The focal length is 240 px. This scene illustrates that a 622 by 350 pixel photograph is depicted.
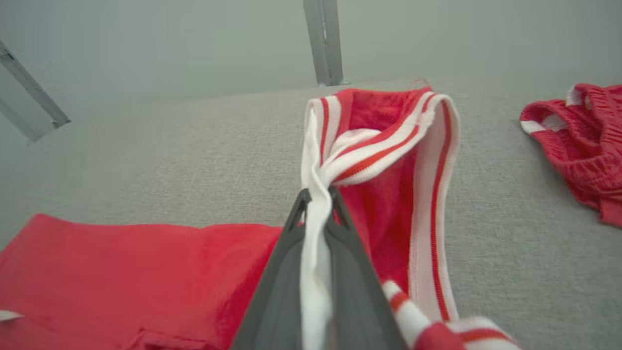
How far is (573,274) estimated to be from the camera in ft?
0.45

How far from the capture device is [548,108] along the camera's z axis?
0.21 m

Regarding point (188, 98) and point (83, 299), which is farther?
point (188, 98)

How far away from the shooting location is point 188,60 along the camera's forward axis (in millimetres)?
688

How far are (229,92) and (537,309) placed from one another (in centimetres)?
78.6

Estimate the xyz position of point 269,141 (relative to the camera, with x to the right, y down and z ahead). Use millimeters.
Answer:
(-46, -37, 275)

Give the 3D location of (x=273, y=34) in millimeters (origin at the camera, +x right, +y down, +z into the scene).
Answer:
(-95, -356, 613)

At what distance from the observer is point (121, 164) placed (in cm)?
30.1

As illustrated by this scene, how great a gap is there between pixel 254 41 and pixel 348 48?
9.64 inches

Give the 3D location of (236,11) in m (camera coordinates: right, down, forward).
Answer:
(-0.181, -0.399, 0.586)

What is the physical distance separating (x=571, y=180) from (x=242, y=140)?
11.47 inches

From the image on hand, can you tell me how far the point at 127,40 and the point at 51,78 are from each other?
0.38 meters

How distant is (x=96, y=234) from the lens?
217mm

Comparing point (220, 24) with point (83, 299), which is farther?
point (220, 24)

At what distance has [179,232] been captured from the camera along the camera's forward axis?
0.20m

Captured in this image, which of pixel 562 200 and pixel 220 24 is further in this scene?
pixel 220 24

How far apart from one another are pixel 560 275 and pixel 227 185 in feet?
0.83

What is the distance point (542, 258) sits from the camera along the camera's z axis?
0.15m

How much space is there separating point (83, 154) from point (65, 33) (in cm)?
63.4

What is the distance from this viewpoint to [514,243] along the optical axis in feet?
0.51

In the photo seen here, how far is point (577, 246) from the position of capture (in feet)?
0.48

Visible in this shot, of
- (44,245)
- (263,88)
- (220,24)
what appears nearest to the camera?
(44,245)

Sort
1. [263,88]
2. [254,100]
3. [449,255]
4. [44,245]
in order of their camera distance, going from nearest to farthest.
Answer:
[449,255] → [44,245] → [254,100] → [263,88]
